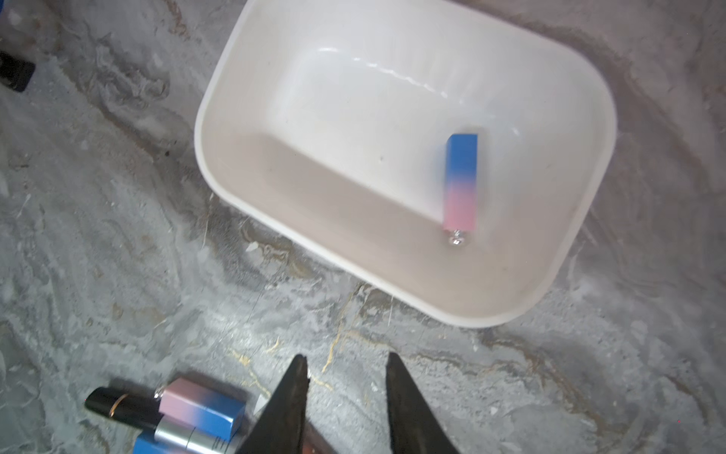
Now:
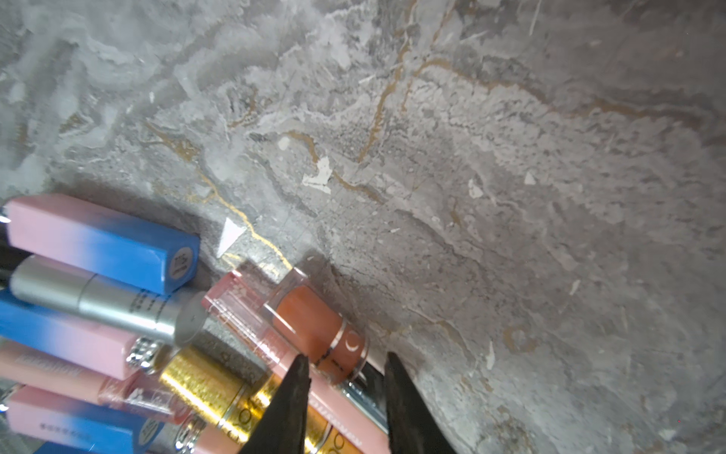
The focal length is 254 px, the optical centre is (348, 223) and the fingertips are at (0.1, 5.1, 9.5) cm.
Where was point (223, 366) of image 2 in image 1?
out of view
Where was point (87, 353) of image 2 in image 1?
out of view
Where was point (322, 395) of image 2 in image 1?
out of view
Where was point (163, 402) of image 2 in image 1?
out of view
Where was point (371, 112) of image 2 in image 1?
[328, 350]
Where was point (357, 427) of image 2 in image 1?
out of view
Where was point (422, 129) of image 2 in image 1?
[349, 359]
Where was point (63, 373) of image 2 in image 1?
out of view
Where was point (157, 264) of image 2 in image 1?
[228, 424]
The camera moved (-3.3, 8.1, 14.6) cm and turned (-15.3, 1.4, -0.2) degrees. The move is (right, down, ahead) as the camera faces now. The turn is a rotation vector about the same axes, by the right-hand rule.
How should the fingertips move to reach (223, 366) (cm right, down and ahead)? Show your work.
Same point in image 1: out of view, so can't triangulate
Estimated depth ≈ 12.9 cm
Right of the camera ≈ -6.3 cm
Down from the camera ≈ 6.8 cm
From the fingertips = (right, down, depth) - fingertips = (-6.3, 6.8, 12.9) - (0.1, 5.1, 9.5) = (-6.4, 1.7, 3.4) cm
Between the fingers? no
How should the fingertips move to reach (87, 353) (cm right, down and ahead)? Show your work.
Same point in image 1: out of view, so can't triangulate
Estimated depth ≈ 11.5 cm
Right of the camera ≈ -11.8 cm
Down from the camera ≈ 5.5 cm
From the fingertips = (right, down, depth) - fingertips = (-11.8, 5.5, 11.5) - (0.1, 5.1, 9.5) = (-11.9, 0.4, 2.0) cm
Between the fingers? no
